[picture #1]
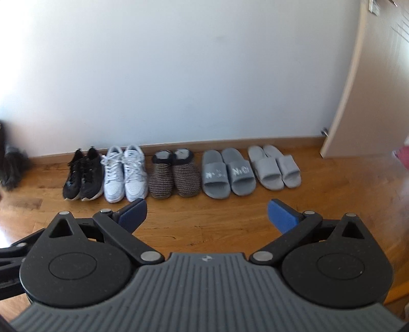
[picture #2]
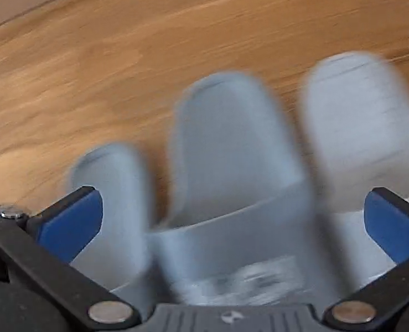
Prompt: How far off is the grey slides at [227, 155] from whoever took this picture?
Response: about 310 mm

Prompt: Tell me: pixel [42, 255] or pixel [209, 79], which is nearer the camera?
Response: pixel [42, 255]

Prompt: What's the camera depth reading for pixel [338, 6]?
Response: about 342 mm

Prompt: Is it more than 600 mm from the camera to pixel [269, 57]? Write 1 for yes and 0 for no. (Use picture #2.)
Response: 0

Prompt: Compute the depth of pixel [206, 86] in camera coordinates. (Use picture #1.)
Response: about 718 mm

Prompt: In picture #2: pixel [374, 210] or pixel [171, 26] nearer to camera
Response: pixel [374, 210]

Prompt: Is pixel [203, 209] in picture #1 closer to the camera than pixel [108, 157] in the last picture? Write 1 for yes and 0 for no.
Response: 0

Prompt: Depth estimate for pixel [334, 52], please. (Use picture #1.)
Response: about 617 mm

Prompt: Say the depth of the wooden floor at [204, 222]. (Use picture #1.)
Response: about 615 mm

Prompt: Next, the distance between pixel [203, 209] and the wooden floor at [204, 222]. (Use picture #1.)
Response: about 53 mm

